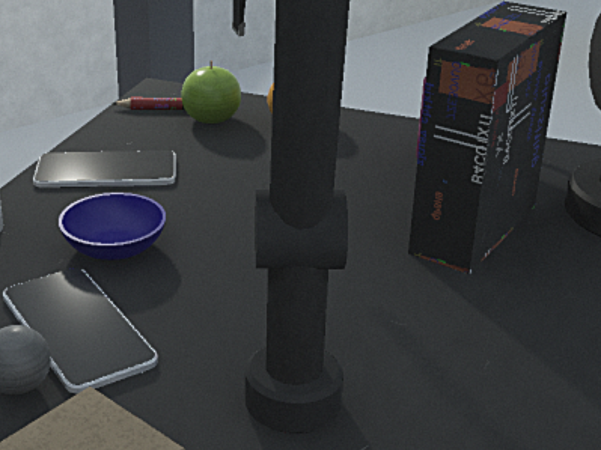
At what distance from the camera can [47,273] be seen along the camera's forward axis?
88.1 cm

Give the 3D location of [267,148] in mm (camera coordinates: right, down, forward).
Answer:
(-38, -88, 1128)

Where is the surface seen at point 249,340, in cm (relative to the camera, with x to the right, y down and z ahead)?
(-4.2, 9.5, 80.6)

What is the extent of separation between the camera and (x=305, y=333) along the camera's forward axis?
684 millimetres

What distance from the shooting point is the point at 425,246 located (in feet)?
3.022

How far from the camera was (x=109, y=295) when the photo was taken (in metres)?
0.854

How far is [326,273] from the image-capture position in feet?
2.209

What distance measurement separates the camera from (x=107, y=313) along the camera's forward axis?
0.815 m

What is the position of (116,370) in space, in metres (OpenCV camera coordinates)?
(-0.142, 0.113, 0.750)

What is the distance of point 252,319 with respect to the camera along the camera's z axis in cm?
83.2

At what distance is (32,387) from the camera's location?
28.29 inches

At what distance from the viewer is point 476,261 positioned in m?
0.915
